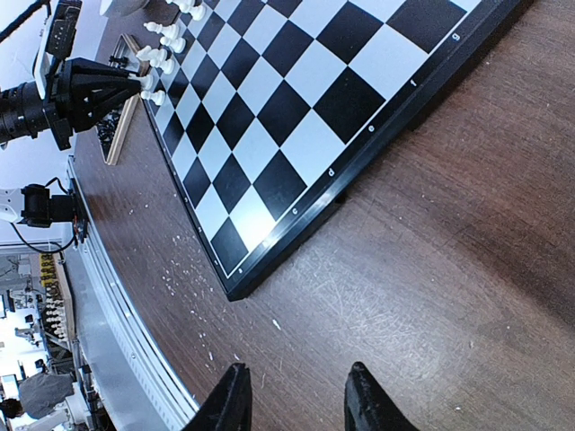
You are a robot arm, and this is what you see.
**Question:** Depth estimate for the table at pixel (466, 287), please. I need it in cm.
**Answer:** Looks like 13.0 centimetres.

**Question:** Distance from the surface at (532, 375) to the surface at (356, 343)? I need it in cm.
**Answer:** Approximately 10.5 centimetres.

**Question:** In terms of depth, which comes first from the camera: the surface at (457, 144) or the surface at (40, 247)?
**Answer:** The surface at (457, 144), by the look of it.

